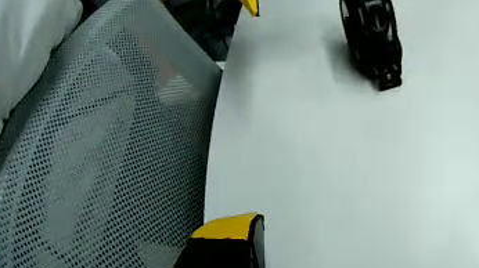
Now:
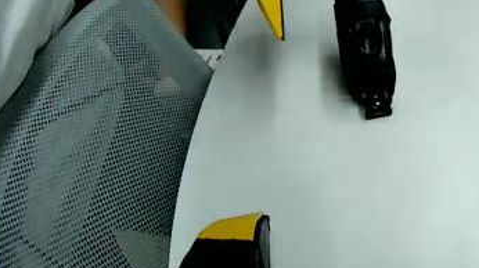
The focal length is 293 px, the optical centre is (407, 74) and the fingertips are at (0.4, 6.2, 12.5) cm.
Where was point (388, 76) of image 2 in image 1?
[395, 52]
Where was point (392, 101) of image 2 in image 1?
[399, 75]
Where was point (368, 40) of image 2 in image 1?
[378, 19]
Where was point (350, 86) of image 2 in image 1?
[360, 65]
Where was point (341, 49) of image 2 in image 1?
[347, 33]
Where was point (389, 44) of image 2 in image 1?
[394, 23]
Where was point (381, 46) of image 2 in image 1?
[388, 24]
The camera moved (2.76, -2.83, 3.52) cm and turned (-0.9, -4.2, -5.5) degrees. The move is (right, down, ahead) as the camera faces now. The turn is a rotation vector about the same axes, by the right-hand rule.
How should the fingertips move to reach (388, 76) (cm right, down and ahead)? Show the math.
Same point in image 1: (395, 52)
Lens distortion: small
Without the rotation = (395, 52) rotated by (0.9, 4.2, 5.5) degrees = (419, 47)
Disparity in x = 419 - 388 = 31 px
Pixels from centre = 419 - 407 = 12 px
Depth = (focal length · move right - pixels from centre · move ahead) / disparity = (293 · 2.76 - 12 · 3.52) / 31 = (808.68 - 42.24) / 31 = 766.44 / 31 = 24.7 cm
Right of the camera = (x - centre x) · depth / focal length = (388 - 407) · 24.7 / 293 = -1.6 cm
Down from the camera = (y - centre y) · depth / focal length = (76 - 74) · 24.7 / 293 = 0.2 cm
From the fingertips = (right, down, depth) - fingertips = (-1.6, 0.2, 24.7) - (0.4, 6.2, 12.5) = (-2.0, -6.0, 12.2) cm
If I closed now, would that point be between the fingertips? no
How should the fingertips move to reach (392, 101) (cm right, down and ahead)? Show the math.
Same point in image 1: (399, 75)
Lens distortion: small
Without the rotation = (399, 75) rotated by (0.9, 4.2, 5.5) degrees = (421, 71)
Disparity in y = 71 - 101 = -30 px
Pixels from centre = 71 - 74 = -3 px
Depth = (focal length · move down - pixels from centre · move ahead) / disparity = (293 · (-2.83) - (-3) · 3.52) / (-30) = (-829.19 - (-10.56)) / (-30) = -818.63 / (-30) = 27.3 cm
Right of the camera = (x - centre x) · depth / focal length = (392 - 407) · 27.3 / 293 = -1.4 cm
Down from the camera = (y - centre y) · depth / focal length = (101 - 74) · 27.3 / 293 = 2.5 cm
From the fingertips = (right, down, depth) - fingertips = (-1.4, 2.5, 27.3) - (0.4, 6.2, 12.5) = (-1.8, -3.7, 14.8) cm
If I closed now, would that point be between the fingertips? no
